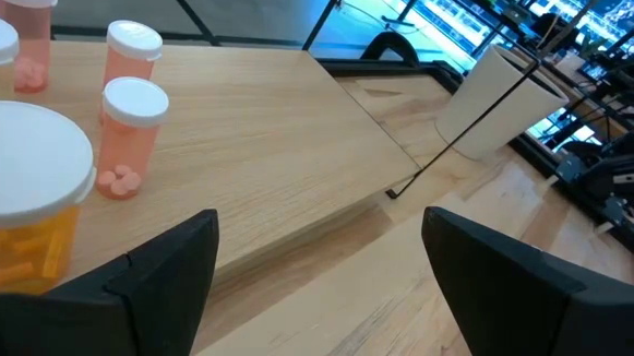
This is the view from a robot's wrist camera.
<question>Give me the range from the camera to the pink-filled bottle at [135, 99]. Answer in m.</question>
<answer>Estimated at 0.149 meters.</answer>
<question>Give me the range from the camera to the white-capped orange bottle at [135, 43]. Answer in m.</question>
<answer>Estimated at 0.175 meters.</answer>
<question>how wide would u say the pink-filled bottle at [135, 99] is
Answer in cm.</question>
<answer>Best guess: 2.3 centimeters.</answer>
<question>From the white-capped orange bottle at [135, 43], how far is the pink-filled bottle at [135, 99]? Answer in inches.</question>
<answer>Somewhere around 1.7 inches.</answer>
